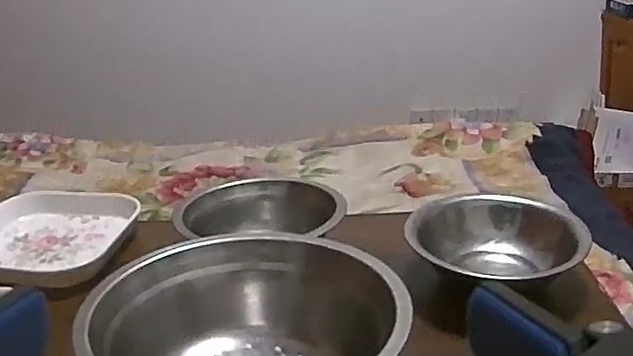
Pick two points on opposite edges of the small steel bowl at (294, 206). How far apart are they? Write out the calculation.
Physical size ≈ 13.1 cm
Opposite edges: (175, 209), (345, 206)
Size in pixels = √((345 − 175)² + (209 − 206)²) = 170 px
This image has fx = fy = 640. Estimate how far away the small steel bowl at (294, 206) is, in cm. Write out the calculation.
Depth = focal length × physical size ÷ size in pixels = 640 × 13.1 ÷ 170 = 49.3 cm
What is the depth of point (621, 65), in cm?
200.9
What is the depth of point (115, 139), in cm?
246.4
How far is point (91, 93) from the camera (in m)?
2.421
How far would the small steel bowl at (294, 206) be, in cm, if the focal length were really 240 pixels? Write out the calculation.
Depth = focal length × physical size ÷ size in pixels = 240 × 13.1 ÷ 170 = 18.5 cm
